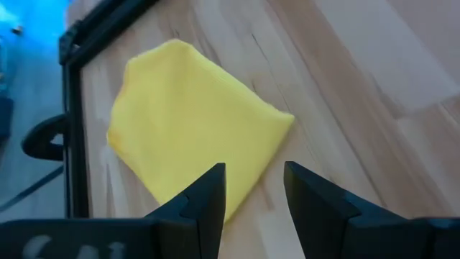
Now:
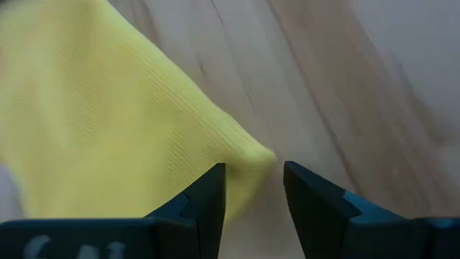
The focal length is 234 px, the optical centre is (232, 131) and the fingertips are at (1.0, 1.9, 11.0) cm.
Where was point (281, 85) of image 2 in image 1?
[304, 90]
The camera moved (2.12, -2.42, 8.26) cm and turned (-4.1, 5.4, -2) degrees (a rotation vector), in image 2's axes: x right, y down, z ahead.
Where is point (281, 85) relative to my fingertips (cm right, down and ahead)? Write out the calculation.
Same point in image 1: (304, 90)
Lens distortion: small
Without the rotation = (304, 90) rotated by (4.1, -5.4, 2) degrees = (283, 76)
Parallax in y = 76 - 85 = -9 px, too small to triangulate
Depth ≈ 12.5 cm
Right of the camera = (x - centre x) · depth / focal length = (281 - 232) · 12.5 / 234 = 2.6 cm
Down from the camera = (y - centre y) · depth / focal length = (85 - 131) · 12.5 / 234 = -2.5 cm
Offset = (right, down, depth) - fingertips = (2.6, -2.5, 12.5) - (1.0, 1.9, 11.0) = (1.6, -4.4, 1.5) cm
Would the fingertips close on that exact spot? no
